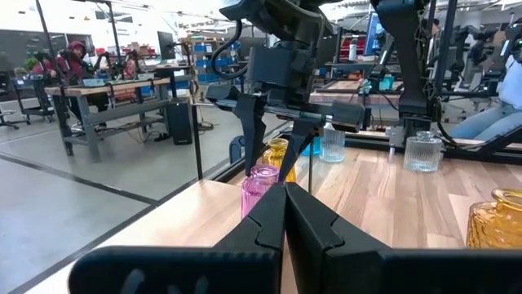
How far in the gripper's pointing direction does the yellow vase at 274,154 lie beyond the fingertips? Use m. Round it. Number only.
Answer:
0.33
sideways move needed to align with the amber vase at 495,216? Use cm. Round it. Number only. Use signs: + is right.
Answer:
+24
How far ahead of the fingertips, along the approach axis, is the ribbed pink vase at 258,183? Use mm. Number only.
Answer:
169
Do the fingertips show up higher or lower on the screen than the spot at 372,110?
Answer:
Lower
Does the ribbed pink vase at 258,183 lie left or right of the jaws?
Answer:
left
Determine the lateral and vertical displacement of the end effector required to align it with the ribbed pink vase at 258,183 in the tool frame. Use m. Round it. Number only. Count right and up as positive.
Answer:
[-0.02, -0.08]
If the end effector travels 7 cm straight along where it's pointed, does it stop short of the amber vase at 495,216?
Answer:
Yep
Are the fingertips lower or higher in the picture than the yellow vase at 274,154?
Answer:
Lower
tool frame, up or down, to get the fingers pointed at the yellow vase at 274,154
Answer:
down
